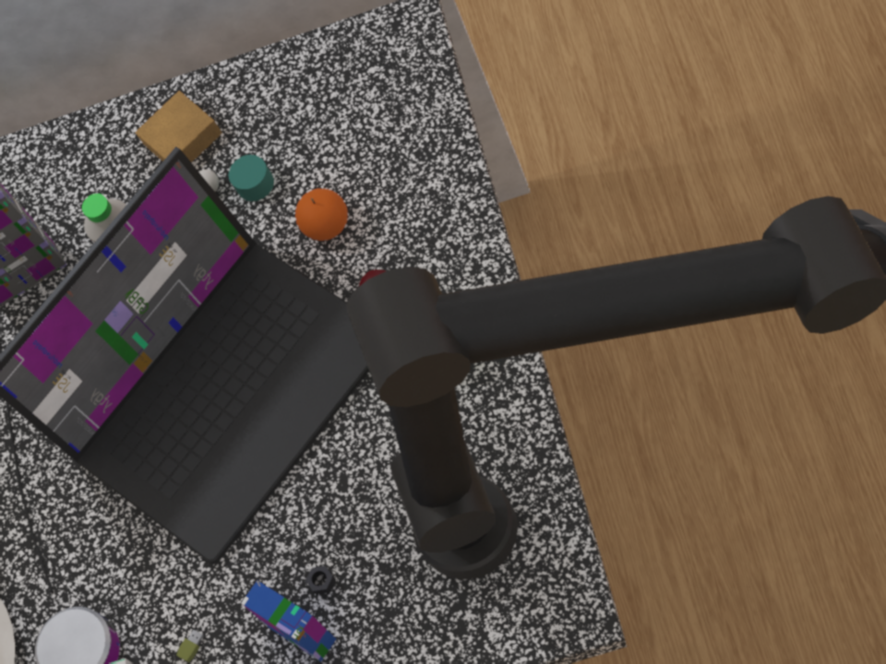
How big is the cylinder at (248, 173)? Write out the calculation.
Real size ≈ 5.3 cm
Opposite edges: (238, 159), (263, 196)
Size in pixels = √((263 − 238)² + (196 − 159)²) = 45 px
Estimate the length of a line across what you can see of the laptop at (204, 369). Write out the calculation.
Real size ≈ 31.5 cm
Opposite edges: (78, 263), (303, 453)
Size in pixels = √((303 − 78)² + (453 − 263)²) = 294 px
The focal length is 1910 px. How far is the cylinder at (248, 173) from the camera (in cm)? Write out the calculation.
Depth = focal length × real size ÷ size in pixels = 1910 × 5.3 ÷ 45 = 225.0 cm
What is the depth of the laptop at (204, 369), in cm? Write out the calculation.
Depth = focal length × real size ÷ size in pixels = 1910 × 31.5 ÷ 294 = 204.6 cm
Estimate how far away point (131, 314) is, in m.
2.090
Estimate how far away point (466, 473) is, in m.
1.826
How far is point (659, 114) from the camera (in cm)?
288.8
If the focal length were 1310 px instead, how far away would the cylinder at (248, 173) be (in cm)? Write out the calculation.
Depth = focal length × real size ÷ size in pixels = 1310 × 5.3 ÷ 45 = 154.3 cm
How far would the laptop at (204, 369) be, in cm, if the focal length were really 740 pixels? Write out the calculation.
Depth = focal length × real size ÷ size in pixels = 740 × 31.5 ÷ 294 = 79.3 cm
